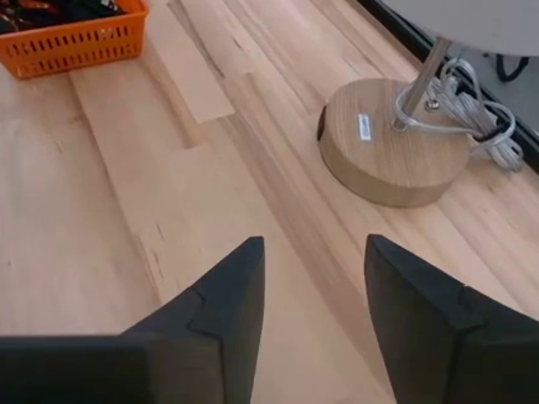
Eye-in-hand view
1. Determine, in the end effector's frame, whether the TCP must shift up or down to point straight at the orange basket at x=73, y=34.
Up.
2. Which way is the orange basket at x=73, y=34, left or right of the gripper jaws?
Left.
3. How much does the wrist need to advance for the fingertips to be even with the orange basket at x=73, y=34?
Approx. 30.4 centimetres.
